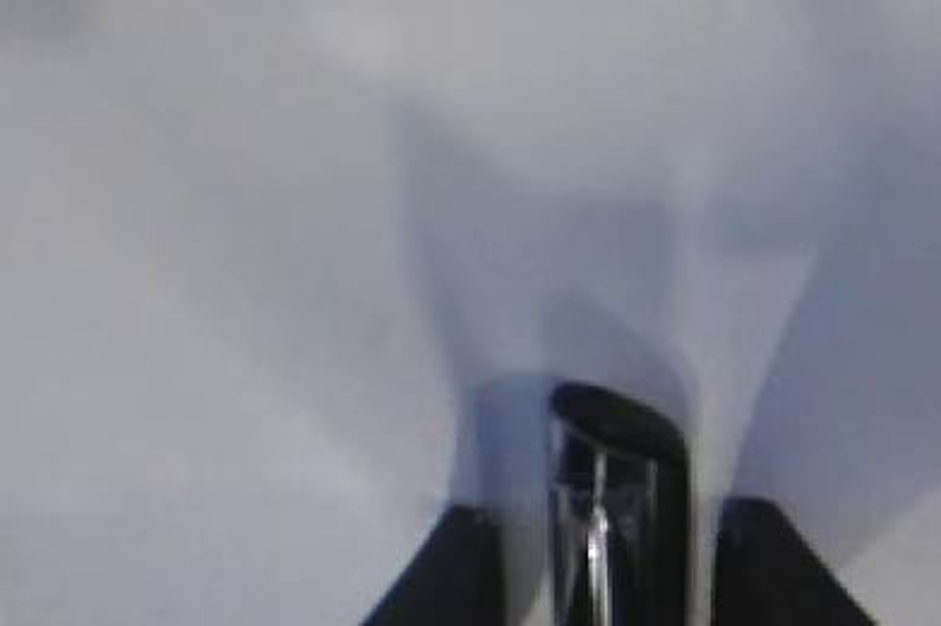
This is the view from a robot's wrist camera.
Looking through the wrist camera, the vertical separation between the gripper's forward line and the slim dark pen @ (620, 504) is 1.0 cm up.
